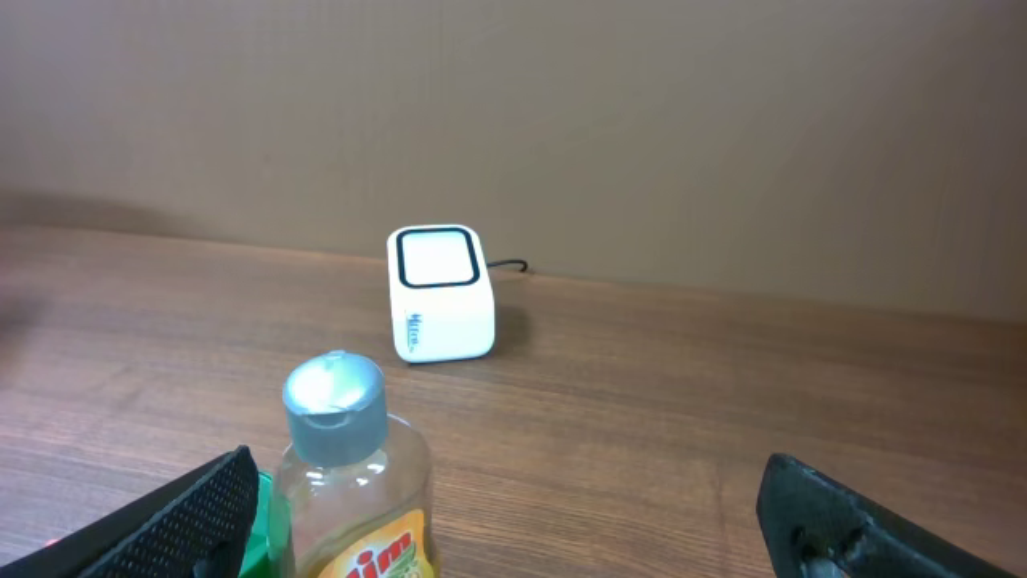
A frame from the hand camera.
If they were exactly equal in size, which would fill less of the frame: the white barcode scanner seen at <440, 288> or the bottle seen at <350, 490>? the white barcode scanner
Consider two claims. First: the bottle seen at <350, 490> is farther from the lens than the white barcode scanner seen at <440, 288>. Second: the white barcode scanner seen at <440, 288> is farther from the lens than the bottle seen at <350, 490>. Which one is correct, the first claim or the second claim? the second claim
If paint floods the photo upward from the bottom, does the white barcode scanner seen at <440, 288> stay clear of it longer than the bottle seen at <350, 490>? yes
